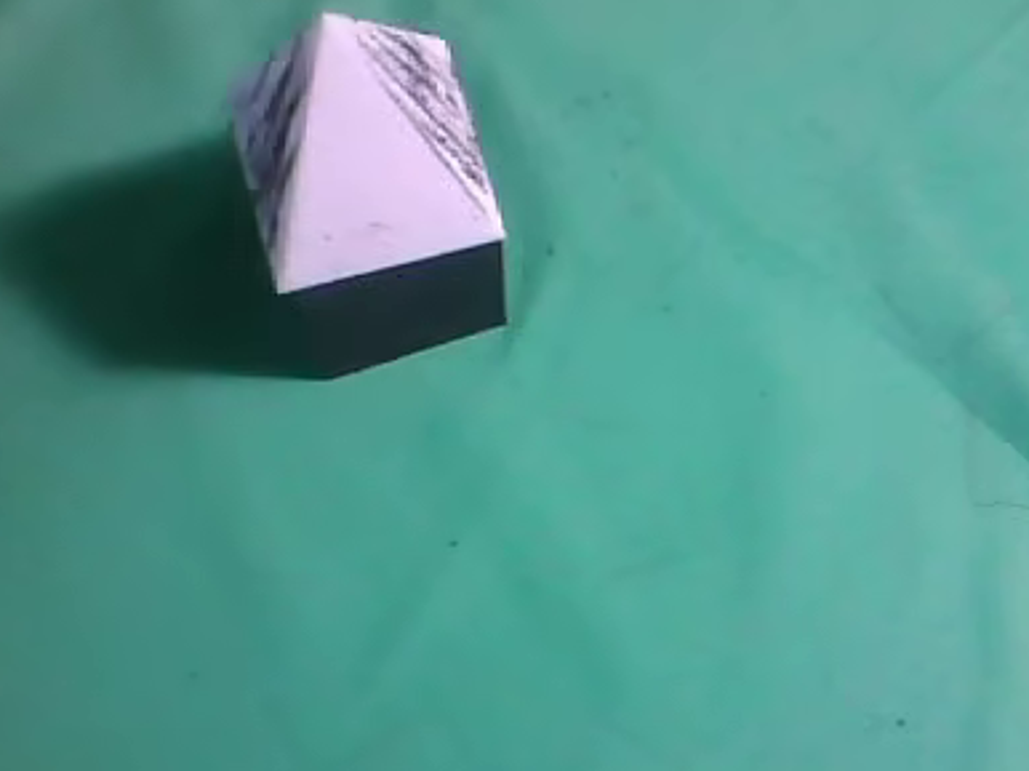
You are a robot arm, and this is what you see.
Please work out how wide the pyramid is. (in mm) 59 mm
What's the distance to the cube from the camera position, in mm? 355 mm
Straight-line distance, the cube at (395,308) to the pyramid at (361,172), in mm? 49 mm
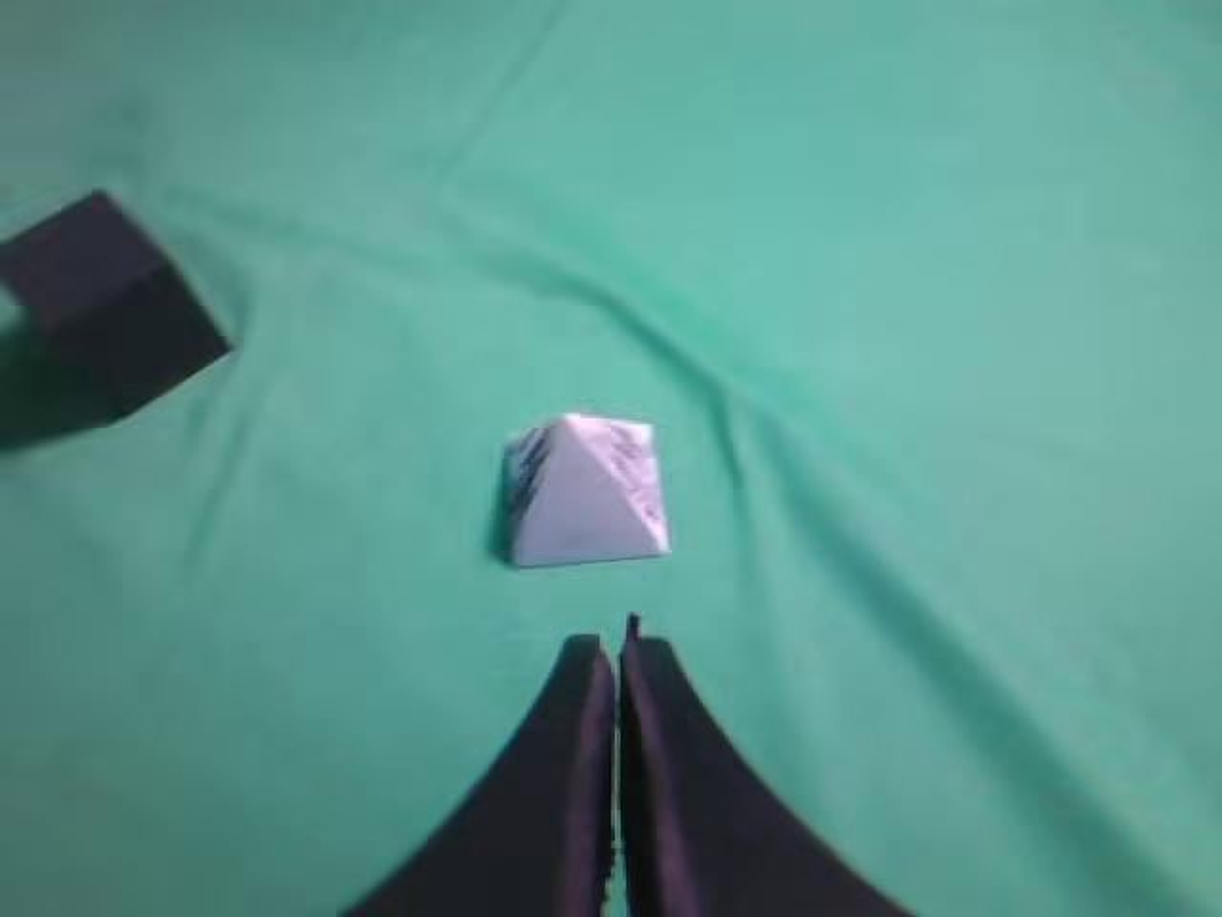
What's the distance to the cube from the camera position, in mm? 360 mm
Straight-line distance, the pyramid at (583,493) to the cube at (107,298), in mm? 197 mm
